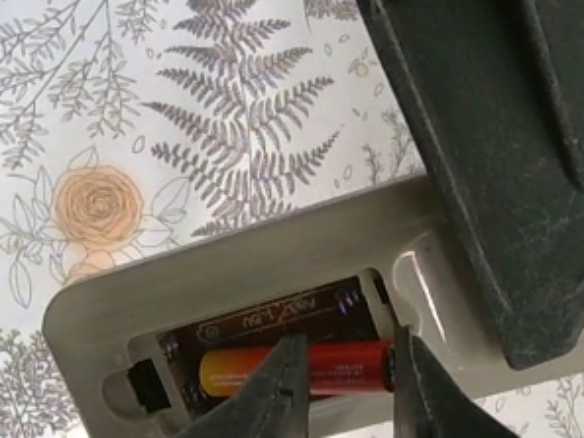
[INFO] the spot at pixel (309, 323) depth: 16.1 centimetres
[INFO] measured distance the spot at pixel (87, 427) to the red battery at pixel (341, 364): 6.0 centimetres
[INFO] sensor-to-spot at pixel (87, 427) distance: 16.9 centimetres
